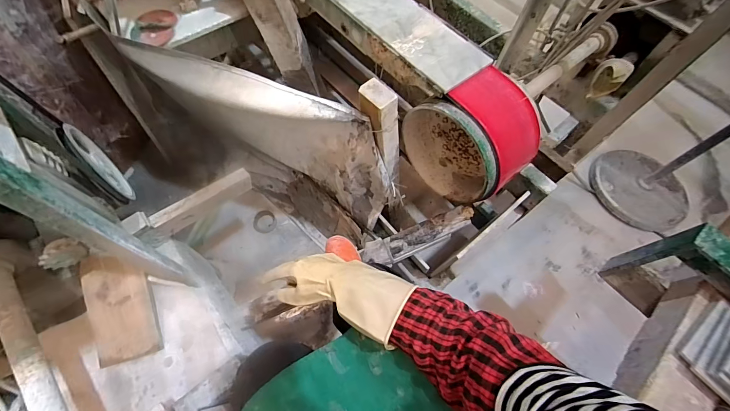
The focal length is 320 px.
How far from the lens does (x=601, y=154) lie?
4.844 ft

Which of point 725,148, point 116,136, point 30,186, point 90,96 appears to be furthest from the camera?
point 725,148

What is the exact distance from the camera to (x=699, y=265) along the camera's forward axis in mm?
607

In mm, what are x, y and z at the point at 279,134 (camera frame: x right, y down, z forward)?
(-255, -213, 963)

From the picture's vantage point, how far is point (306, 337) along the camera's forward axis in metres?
1.168

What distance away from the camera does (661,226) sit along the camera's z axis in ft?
4.558

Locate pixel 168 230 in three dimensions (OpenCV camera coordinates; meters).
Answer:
(-0.518, 0.066, 0.850)

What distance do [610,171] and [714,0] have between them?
2.640ft

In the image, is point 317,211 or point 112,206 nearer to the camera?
point 112,206

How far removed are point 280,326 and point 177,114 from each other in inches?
41.01

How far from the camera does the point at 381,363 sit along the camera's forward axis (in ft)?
1.498

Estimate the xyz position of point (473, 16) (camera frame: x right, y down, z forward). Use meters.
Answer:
(0.411, -0.714, 1.218)

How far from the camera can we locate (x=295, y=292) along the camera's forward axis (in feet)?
1.601

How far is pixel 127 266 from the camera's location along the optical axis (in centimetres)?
72.7

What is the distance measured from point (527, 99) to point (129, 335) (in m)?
1.007

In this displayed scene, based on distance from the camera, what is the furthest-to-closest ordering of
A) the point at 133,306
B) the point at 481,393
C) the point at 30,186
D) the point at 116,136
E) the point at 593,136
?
the point at 116,136 → the point at 593,136 → the point at 133,306 → the point at 30,186 → the point at 481,393

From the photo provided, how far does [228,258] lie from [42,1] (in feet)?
3.008

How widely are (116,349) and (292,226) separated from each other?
0.700 meters

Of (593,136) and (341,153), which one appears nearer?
(341,153)

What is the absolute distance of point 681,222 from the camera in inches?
55.24

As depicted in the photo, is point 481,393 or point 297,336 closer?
point 481,393

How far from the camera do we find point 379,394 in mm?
447

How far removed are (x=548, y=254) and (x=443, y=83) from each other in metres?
1.010
